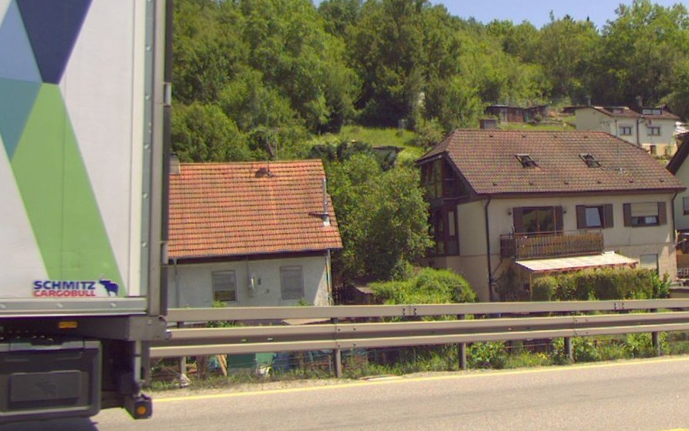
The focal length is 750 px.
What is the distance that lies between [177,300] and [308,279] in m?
30.2

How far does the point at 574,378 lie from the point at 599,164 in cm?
3347

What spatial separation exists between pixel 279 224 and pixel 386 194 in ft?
98.0

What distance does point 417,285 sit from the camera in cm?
3227

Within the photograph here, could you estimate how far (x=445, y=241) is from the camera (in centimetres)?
3951

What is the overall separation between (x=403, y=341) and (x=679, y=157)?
55.0 meters

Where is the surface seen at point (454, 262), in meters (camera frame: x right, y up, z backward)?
(5.84, -2.39, -39.17)

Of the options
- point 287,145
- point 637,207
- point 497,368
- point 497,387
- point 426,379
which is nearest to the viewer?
point 287,145

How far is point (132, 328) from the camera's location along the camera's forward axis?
2.68 metres

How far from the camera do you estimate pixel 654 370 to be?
9632mm

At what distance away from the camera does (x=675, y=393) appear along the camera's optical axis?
796 centimetres

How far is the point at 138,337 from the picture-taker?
2590 mm

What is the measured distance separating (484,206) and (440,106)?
4065 centimetres

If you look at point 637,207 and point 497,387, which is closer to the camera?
point 497,387

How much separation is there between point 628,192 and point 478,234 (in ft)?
30.5

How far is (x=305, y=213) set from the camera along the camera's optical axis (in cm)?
3624

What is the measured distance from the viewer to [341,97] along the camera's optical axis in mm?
77875

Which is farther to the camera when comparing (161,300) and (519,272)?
(519,272)

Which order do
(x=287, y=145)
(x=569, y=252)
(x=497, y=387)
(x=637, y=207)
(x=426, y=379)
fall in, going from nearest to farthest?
(x=287, y=145) → (x=497, y=387) → (x=426, y=379) → (x=569, y=252) → (x=637, y=207)

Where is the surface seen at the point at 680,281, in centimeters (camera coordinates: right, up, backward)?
(1814, -338, -3869)

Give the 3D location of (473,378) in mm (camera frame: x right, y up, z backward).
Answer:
(1637, -1979, -9320)

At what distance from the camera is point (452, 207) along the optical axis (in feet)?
129

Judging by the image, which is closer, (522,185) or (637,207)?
(522,185)
